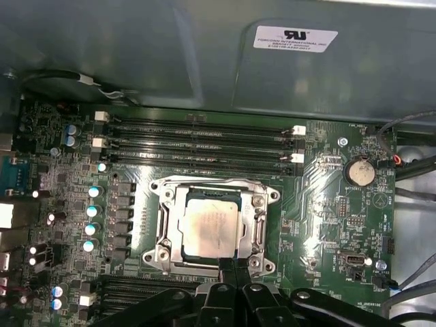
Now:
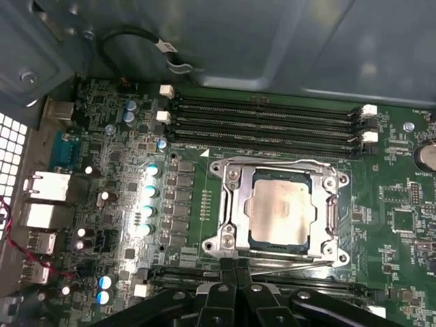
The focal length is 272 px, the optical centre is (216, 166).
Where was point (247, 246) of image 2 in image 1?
[181, 259]
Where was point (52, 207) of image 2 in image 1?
[1, 233]
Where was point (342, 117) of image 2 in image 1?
[276, 134]
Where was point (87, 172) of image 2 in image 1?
[34, 195]
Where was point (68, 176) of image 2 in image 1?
[12, 205]
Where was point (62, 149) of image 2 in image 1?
[10, 174]
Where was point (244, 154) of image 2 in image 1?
[180, 173]
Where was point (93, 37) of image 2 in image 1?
[15, 77]
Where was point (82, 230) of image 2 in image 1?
[33, 248]
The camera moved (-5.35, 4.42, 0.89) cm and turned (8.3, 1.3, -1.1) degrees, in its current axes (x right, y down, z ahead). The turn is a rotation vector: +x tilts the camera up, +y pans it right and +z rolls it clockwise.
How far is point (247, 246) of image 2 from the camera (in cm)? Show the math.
Match in image 1: (181, 259)
Lens distortion: small
Without the rotation = (181, 259) rotated by (-8.3, -1.3, 1.1) degrees = (170, 305)
Shift in x = 170 - 247 = -77 px
Pixels from centre = 170 - 216 = -46 px
Depth = (focal length · move right - pixels from centre · move ahead) / shift = (272 · (-5.35) - (-46) · 0.89) / (-77) = (-1455.2 - (-40.94)) / (-77) = -1414.26 / (-77) = 18.4 cm
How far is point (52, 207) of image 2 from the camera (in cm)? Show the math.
Match in image 1: (1, 233)
Lens distortion: small
Without the rotation = (1, 233) rotated by (-8.3, -1.3, 1.1) degrees = (-22, 274)
Shift in x = -22 - 52 = -74 px
Pixels from centre = -22 - 216 = -238 px
Depth = (focal length · move right - pixels from centre · move ahead) / shift = (272 · (-5.35) - (-238) · 0.89) / (-74) = (-1455.2 - (-211.82)) / (-74) = -1243.38 / (-74) = 16.8 cm
